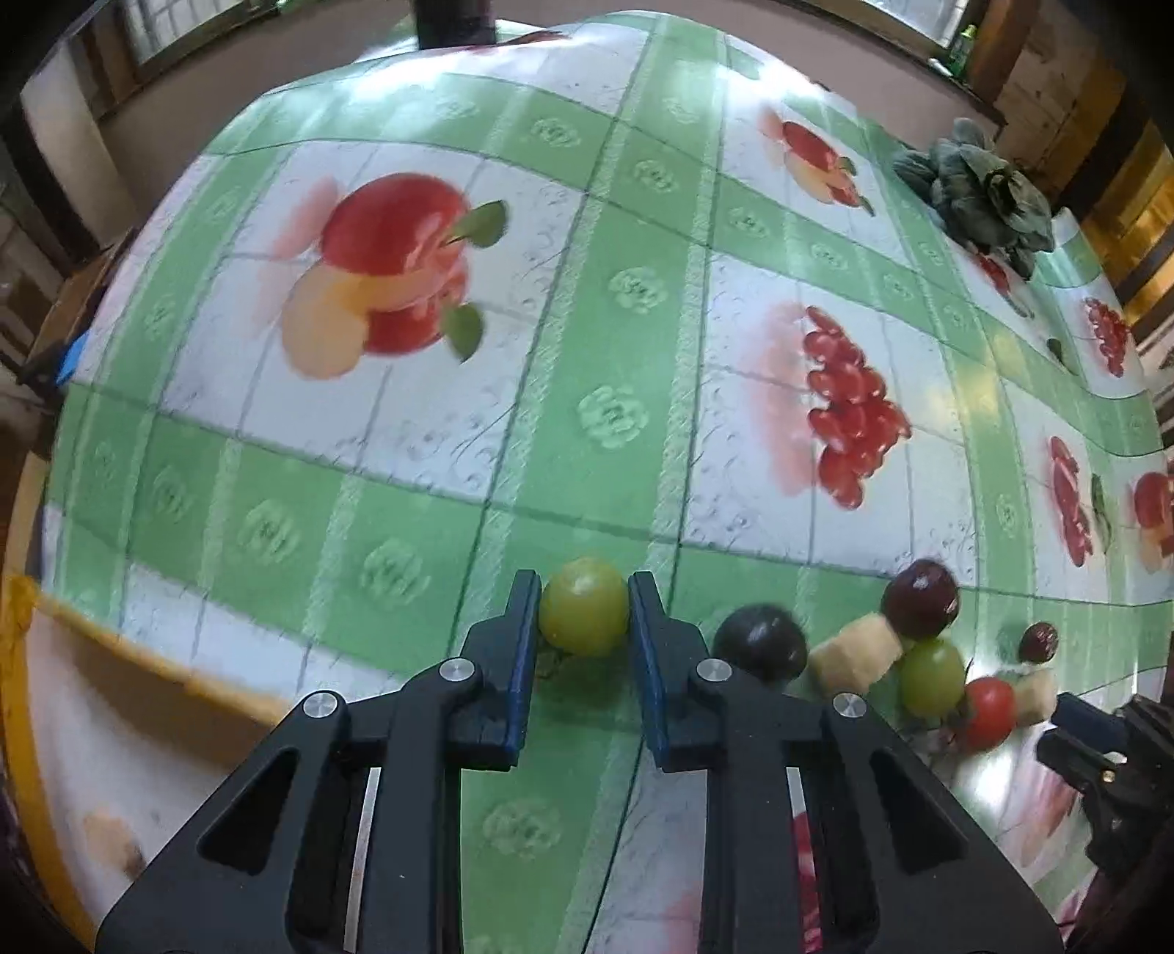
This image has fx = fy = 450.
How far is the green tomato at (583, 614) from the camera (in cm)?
11.5
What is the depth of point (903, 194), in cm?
24.5
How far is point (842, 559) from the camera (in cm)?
13.8
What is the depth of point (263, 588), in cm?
12.1
